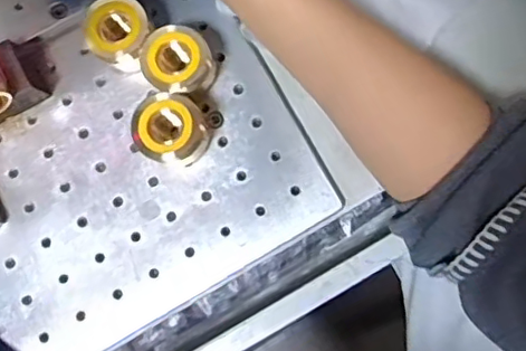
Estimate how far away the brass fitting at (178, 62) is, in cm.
38.9
